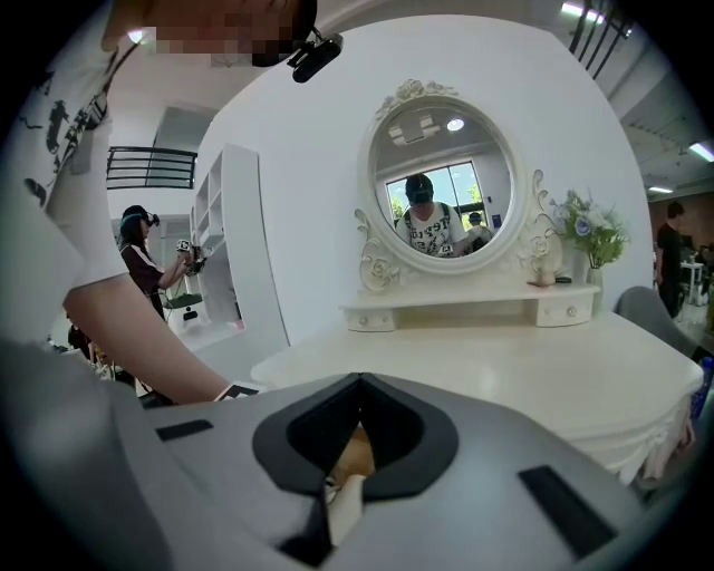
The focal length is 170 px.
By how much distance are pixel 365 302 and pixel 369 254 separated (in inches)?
7.09

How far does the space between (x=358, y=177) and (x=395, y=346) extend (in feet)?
1.872

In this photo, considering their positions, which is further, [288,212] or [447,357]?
[288,212]

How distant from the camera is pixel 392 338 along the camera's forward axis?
45.2 centimetres

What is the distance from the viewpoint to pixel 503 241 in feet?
1.276

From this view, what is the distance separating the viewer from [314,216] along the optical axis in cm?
71.7

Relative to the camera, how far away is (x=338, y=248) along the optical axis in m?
0.681

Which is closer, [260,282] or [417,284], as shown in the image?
[417,284]

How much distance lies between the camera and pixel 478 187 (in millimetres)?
419

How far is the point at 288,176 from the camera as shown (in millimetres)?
754

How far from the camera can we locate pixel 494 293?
35.5 cm

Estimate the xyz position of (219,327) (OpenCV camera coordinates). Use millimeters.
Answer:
(-976, 275, 957)

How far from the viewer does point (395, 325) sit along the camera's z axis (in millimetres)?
484

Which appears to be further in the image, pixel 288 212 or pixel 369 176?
pixel 288 212

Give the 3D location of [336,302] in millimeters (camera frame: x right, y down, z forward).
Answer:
(-105, 68, 745)

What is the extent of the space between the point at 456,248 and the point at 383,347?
0.376 meters

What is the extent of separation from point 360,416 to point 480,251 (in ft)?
1.725

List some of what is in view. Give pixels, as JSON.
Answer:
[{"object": "oval mirror", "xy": [441, 184]}, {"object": "flower vase", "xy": [588, 240]}]
